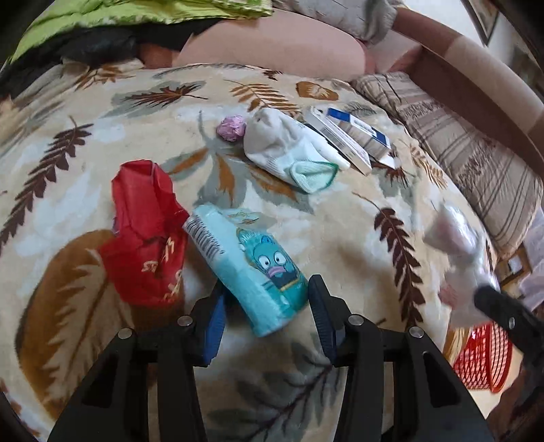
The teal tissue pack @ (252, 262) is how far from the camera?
about 9.9cm
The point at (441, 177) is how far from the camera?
about 36.4cm
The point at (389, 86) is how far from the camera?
about 50.5cm
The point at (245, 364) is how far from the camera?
about 9.7cm
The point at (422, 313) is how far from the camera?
about 15.1cm
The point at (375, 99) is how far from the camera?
about 50.3cm
